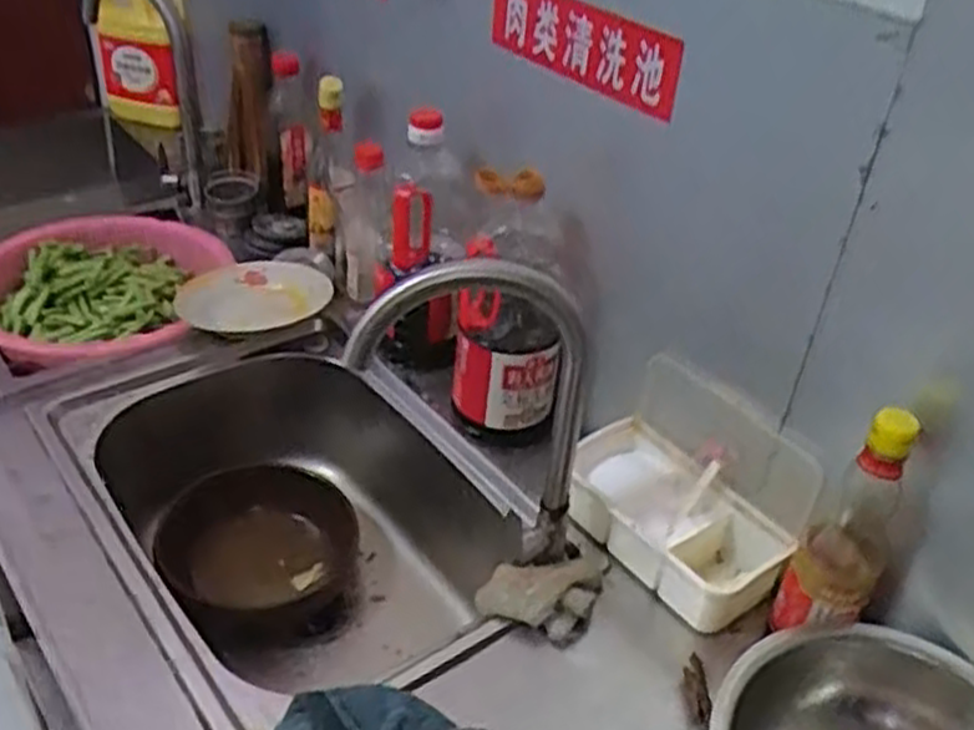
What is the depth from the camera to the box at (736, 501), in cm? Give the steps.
Edges: (589, 433), (771, 589)
True size across the view ≈ 22.4 cm
Apparent size = √((771 - 589)² + (589 - 433)²) = 240 px
Focal length ≈ 940 px
Distance from the camera = focal length × true size / apparent size = 940 × 22.4 / 240 = 87.7 cm
